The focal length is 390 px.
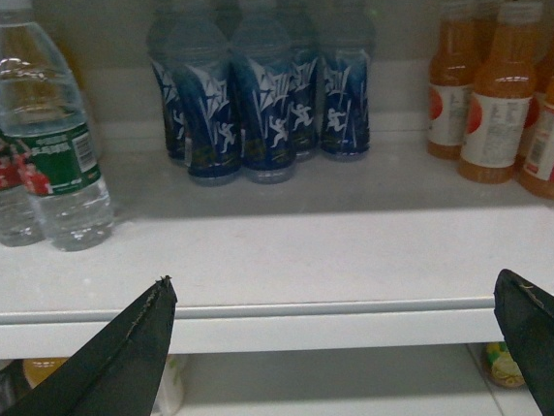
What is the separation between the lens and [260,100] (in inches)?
17.35

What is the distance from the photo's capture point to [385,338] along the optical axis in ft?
1.019

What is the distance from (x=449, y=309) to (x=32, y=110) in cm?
37.1

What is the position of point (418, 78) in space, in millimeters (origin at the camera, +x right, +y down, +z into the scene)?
(199, -183, 537)

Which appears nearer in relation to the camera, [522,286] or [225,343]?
[522,286]

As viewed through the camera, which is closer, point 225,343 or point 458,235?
point 225,343

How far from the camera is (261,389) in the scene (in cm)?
57.5

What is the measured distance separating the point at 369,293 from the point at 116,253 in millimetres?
238

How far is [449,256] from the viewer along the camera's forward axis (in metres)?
0.349

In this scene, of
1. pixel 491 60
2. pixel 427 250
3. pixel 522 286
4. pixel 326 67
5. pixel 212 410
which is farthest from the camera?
pixel 212 410

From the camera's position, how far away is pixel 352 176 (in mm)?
498

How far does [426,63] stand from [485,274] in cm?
33.0

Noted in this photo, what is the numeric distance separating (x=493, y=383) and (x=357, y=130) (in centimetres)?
42.2

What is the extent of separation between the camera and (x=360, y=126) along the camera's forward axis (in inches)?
20.26

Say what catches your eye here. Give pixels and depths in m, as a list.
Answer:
- white shelf (298, 256): 0.361 m

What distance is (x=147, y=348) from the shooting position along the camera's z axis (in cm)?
8.5

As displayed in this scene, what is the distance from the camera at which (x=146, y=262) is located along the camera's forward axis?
1.197ft

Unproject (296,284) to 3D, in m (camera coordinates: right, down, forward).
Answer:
(0.017, 0.065, 0.326)
